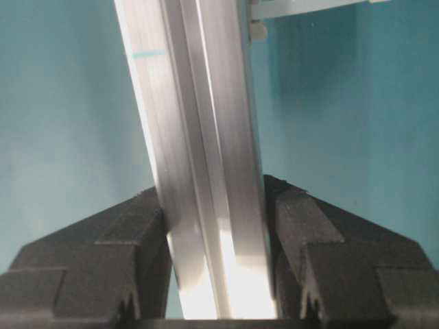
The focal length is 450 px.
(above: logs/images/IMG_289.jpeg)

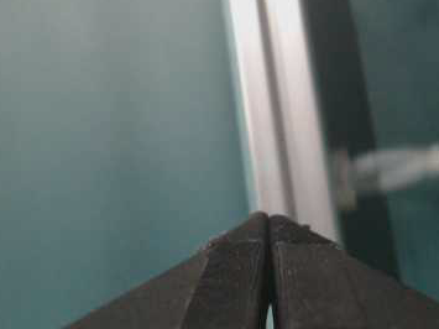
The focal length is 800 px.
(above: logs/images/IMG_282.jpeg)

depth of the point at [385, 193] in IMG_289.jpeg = 29 cm
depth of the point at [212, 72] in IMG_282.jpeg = 39 cm
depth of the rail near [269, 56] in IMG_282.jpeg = 33 cm
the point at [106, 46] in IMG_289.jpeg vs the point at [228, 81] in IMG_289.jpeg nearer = the point at [228, 81] in IMG_289.jpeg
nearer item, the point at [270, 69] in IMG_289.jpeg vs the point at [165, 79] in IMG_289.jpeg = the point at [165, 79] in IMG_289.jpeg
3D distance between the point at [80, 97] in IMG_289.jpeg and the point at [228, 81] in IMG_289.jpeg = 19 cm
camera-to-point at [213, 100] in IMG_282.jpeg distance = 38 cm
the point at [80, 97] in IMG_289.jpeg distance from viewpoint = 28 cm
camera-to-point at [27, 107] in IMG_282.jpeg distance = 40 cm
